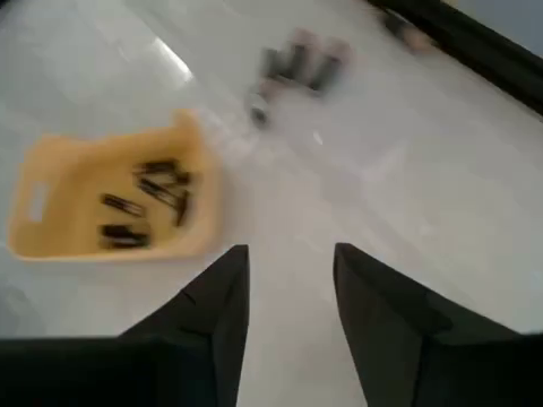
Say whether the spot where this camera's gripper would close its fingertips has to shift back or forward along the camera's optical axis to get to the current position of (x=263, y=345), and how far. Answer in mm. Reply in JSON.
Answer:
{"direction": "forward", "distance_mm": 137}

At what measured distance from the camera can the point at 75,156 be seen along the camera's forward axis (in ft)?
0.98

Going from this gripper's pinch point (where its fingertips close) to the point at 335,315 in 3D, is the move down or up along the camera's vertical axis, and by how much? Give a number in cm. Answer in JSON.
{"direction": "down", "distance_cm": 5.5}

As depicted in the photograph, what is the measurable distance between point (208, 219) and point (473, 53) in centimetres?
23.1

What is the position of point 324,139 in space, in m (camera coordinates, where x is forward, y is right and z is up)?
(0.287, 0.041, 0.050)

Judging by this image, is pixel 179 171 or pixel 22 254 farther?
pixel 179 171

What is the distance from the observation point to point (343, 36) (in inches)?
12.37

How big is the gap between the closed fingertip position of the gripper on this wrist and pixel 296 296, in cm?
14.9

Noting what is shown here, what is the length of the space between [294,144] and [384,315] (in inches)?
8.99

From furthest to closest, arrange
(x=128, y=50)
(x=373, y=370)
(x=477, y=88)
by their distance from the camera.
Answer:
(x=128, y=50), (x=477, y=88), (x=373, y=370)

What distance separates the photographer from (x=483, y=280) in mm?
227

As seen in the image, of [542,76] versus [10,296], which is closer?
[542,76]

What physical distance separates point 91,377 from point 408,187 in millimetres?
253

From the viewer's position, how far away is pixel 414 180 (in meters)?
0.26

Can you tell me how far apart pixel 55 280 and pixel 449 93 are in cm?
35.2

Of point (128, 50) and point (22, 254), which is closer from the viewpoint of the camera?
point (22, 254)

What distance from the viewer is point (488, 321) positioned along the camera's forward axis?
0.208 feet

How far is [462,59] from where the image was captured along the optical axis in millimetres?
277

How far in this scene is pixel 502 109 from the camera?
0.850 ft

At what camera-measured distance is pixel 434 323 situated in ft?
0.20

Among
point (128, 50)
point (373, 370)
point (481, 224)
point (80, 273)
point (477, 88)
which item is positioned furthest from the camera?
point (128, 50)

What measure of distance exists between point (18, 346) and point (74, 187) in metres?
0.31

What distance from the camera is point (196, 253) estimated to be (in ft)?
0.93

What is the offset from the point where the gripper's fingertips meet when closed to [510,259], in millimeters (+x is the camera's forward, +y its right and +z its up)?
(118, 140, -16)

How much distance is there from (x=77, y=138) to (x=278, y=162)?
214 mm

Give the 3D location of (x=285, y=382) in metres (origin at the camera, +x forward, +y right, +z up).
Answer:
(0.236, 0.009, -0.115)

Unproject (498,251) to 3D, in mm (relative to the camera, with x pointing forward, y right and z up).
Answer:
(231, 140, -30)
